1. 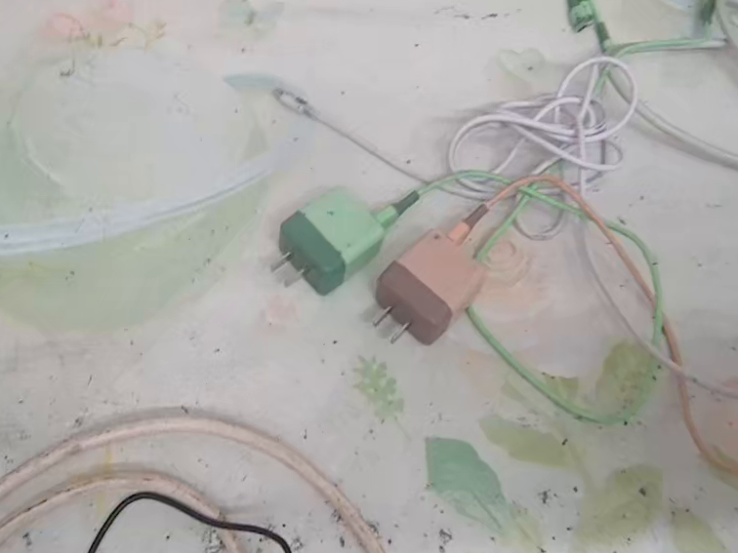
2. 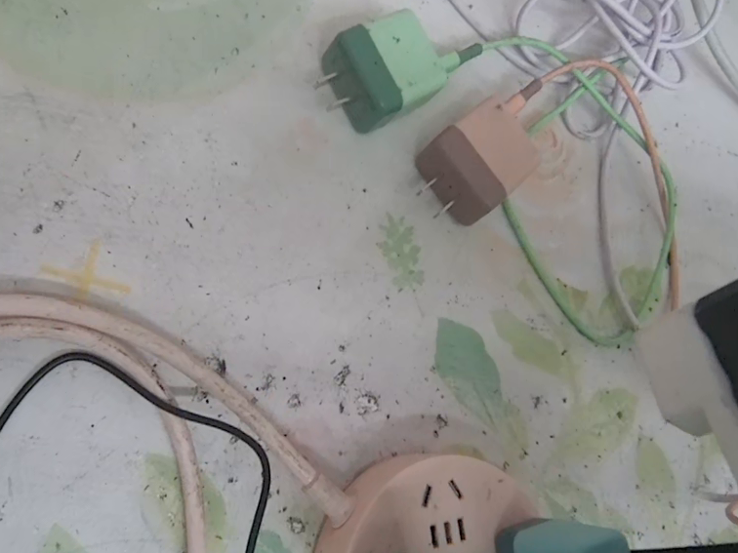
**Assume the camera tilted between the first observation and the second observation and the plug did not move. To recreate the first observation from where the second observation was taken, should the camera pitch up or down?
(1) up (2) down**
1

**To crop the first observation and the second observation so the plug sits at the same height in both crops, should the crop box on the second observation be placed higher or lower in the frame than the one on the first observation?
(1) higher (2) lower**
1

